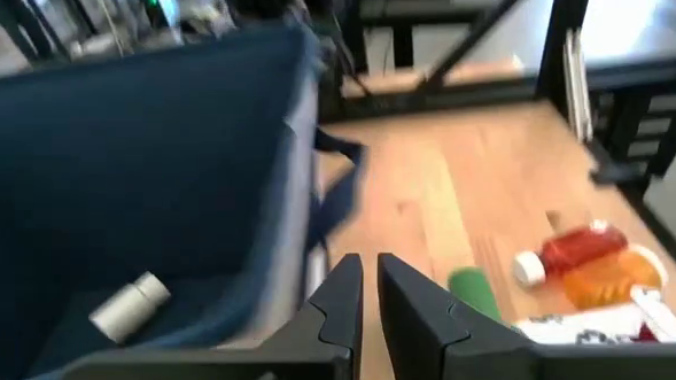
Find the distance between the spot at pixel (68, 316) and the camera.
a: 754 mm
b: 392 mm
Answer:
b: 392 mm
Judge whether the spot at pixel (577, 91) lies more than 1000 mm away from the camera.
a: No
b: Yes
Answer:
a: No
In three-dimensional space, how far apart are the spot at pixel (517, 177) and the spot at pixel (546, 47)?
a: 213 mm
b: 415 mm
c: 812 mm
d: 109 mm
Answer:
a: 213 mm
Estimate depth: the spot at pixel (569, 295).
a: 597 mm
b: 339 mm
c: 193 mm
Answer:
b: 339 mm
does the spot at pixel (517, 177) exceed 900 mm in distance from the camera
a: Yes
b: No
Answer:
b: No
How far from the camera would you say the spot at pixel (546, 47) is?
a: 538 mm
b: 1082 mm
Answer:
a: 538 mm
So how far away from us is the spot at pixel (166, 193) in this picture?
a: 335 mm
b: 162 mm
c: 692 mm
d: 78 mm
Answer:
a: 335 mm
